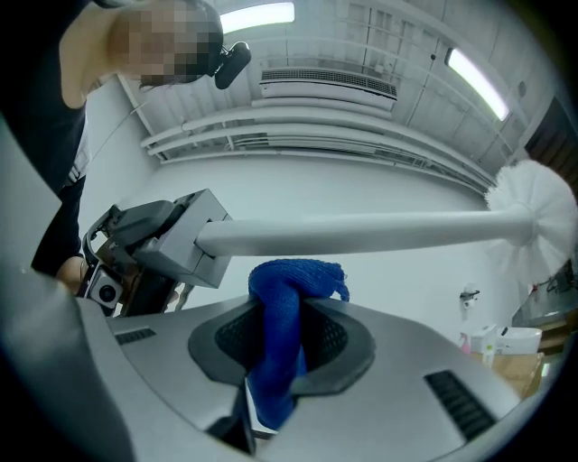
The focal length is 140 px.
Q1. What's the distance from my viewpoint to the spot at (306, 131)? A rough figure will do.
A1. 117 centimeters

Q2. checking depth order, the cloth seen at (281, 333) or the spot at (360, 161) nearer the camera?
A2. the cloth seen at (281, 333)

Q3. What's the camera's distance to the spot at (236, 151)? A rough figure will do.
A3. 144 centimeters

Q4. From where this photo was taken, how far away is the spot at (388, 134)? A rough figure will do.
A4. 109 centimeters

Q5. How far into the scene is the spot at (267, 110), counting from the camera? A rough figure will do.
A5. 103 centimeters

